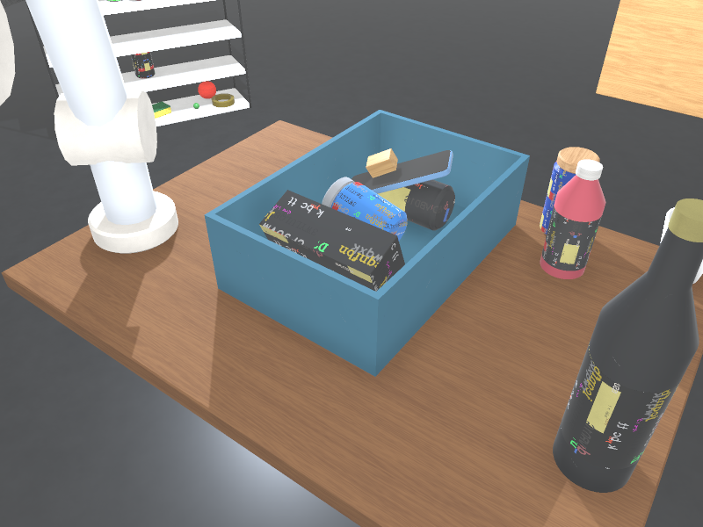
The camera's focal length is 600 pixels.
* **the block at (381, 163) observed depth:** 0.863 m
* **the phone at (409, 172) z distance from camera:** 0.851 m
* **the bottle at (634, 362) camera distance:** 0.470 m
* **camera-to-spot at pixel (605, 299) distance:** 0.793 m
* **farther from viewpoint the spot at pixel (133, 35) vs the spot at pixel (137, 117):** the spot at pixel (133, 35)
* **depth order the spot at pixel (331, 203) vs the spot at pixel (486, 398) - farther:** the spot at pixel (331, 203)
